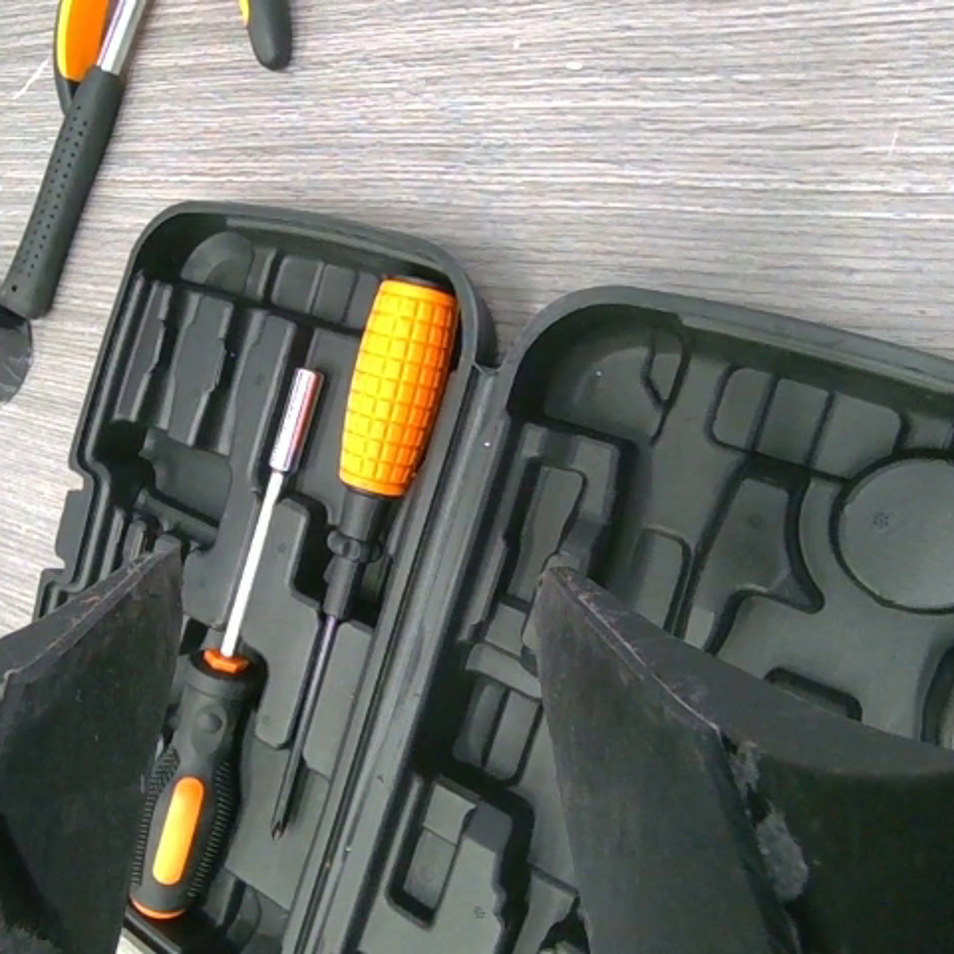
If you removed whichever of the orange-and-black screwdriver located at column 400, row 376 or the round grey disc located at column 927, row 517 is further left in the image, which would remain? the round grey disc
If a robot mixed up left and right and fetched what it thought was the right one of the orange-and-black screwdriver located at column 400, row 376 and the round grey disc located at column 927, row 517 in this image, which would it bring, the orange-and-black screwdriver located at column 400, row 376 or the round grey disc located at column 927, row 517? the orange-and-black screwdriver
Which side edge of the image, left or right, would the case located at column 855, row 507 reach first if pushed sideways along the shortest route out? right
